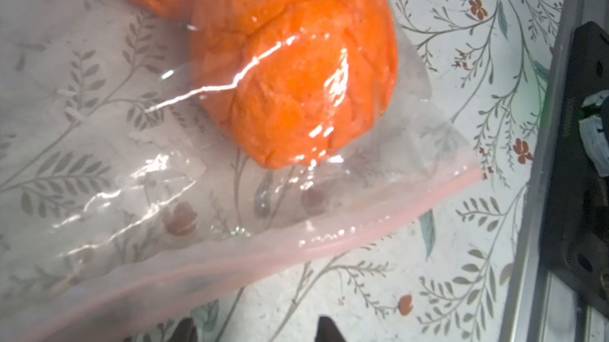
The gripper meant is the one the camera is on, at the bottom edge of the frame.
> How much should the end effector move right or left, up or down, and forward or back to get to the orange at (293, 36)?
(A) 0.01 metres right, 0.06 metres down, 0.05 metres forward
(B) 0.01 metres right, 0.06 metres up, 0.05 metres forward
B
